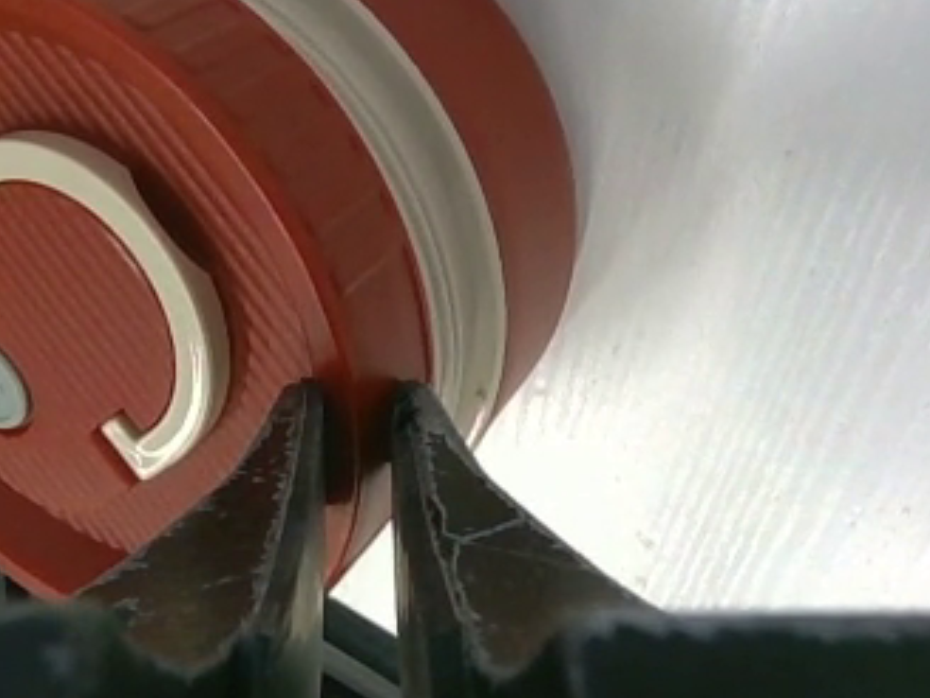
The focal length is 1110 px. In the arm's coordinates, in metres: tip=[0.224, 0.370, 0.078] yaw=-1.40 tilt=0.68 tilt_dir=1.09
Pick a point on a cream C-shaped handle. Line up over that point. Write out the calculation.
Cream C-shaped handle: pixel (55, 163)
Where the gripper would land: (559, 220)
Offset right in the image ≈ -0.040 m
Offset up in the image ≈ 0.029 m
Image right, in the arm's axes = (cos(yaw), sin(yaw)) = (cos(-1.40), sin(-1.40)) = (0.170, -0.985)
Image up, in the arm's axes = (-sin(yaw), cos(yaw)) = (0.985, 0.170)
Move = offset right * image right + offset up * image up = -0.040 * (0.170, -0.985) + 0.029 * (0.985, 0.170) = (0.022, 0.044) m
Target = tip + move = (0.224, 0.370) + (0.022, 0.044) = (0.246, 0.414) m
Length of the move = sqrt(0.022^2 + 0.044^2) = 0.049 m
Lined up already (within 0.02 m)? 0.049 >= 0.02, so no
